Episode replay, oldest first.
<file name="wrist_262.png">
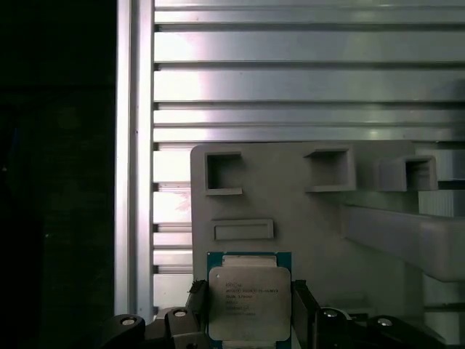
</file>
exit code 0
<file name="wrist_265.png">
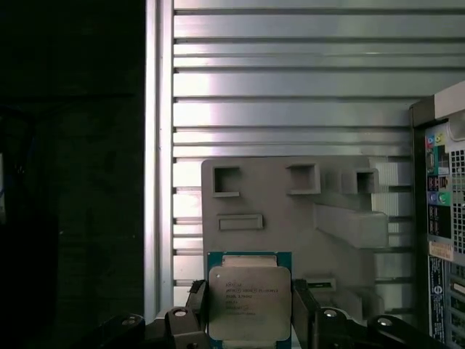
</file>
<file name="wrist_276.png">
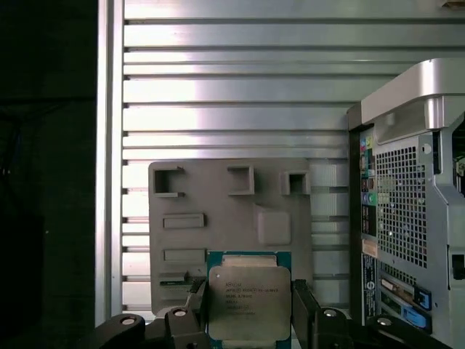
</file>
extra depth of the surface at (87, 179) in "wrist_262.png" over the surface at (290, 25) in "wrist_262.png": 33 inches.
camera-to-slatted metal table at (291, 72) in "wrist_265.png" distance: 15 inches.
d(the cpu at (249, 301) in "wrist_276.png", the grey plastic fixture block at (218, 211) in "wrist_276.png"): 10 inches.
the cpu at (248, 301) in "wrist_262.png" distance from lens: 6 inches.
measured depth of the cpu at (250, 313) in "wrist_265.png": 6 inches.
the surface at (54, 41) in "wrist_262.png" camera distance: 44 inches.
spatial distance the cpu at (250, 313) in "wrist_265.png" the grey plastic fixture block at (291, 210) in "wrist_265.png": 9 inches.
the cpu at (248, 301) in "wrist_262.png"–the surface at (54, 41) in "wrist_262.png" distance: 53 inches.
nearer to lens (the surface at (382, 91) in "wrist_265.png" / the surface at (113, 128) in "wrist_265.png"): The surface at (382, 91) in "wrist_265.png".
